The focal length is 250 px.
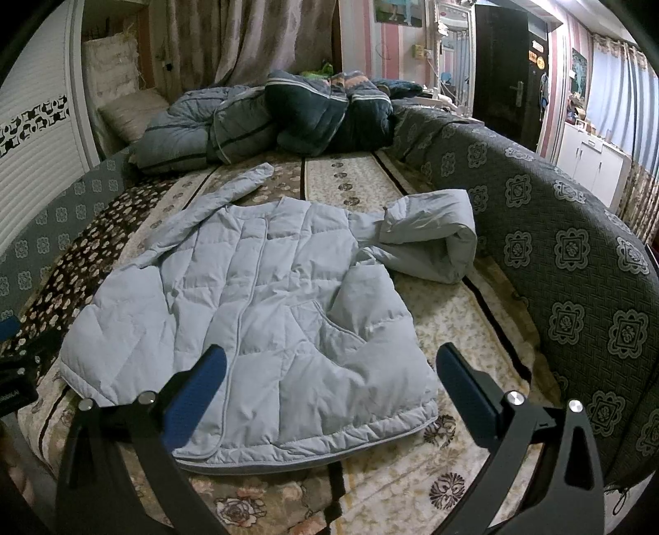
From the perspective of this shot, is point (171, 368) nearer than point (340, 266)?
Yes

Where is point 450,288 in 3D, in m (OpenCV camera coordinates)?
(0.222, 0.033, 0.430)

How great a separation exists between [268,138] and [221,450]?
1181 millimetres

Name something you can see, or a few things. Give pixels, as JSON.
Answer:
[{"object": "grey patterned padded rail", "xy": [556, 247]}]

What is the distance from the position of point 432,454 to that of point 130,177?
1.67 metres

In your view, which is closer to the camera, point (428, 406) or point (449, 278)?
point (428, 406)

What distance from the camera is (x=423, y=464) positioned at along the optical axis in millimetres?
212

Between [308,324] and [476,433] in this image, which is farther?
[308,324]

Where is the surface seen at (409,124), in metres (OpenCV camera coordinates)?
(0.312, -0.575, 0.844)

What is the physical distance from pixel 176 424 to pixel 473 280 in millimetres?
502

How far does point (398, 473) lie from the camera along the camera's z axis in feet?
0.68

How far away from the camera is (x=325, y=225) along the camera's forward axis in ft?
1.80

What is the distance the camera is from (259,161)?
3.355ft

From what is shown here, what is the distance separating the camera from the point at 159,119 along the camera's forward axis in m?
0.97

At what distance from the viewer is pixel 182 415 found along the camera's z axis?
67mm

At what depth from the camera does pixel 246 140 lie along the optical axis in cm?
102.3

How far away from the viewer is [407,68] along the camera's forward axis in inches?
60.06

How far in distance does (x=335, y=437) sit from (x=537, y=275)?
1.362 ft
